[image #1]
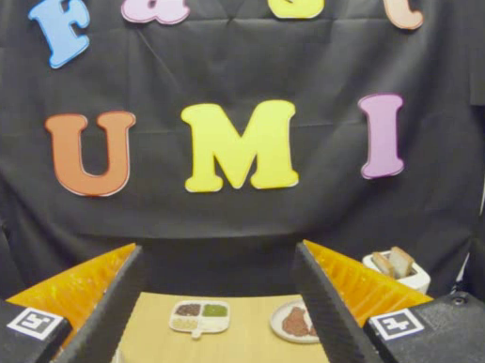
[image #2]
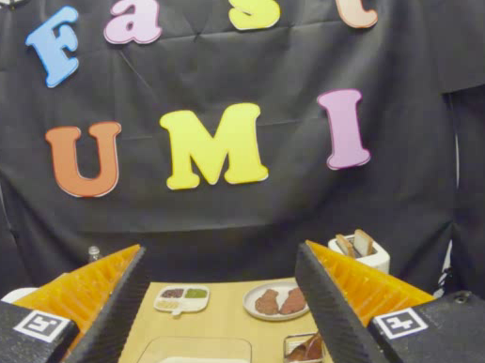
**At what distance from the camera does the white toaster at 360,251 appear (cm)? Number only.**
79.2

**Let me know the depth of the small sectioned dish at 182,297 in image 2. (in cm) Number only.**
89.1

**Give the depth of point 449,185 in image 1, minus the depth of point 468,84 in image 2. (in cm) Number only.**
13.8

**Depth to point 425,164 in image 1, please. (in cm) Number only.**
95.1

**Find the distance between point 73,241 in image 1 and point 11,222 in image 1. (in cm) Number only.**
30.1

